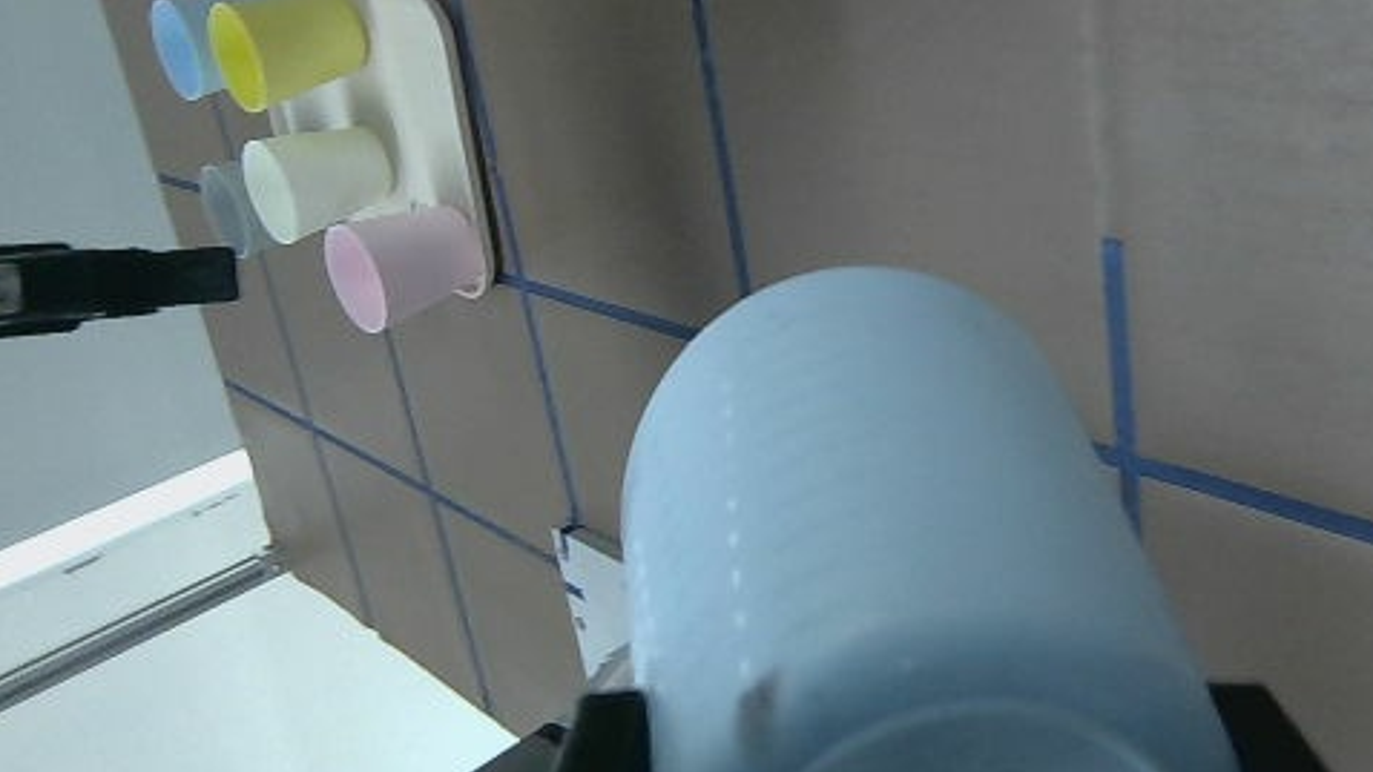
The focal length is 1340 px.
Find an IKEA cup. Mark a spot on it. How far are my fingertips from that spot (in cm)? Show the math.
Where the fingertips would meet: at (922, 753), depth ≈ 16.0 cm
IKEA cup: at (311, 179), depth ≈ 95.8 cm
Forward = object depth - fingertip depth = 95.8 - 16.0 = 79.8 cm
Right of the fingertips ≈ -37.9 cm
Down from the fingertips ≈ -12.5 cm
Total distance = √(forward² + right² + down²) = √(79.8² + (-37.9)² + (-12.5)²) = 89.2 cm
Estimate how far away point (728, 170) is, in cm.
70.7
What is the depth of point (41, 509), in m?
1.68
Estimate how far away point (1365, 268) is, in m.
0.46
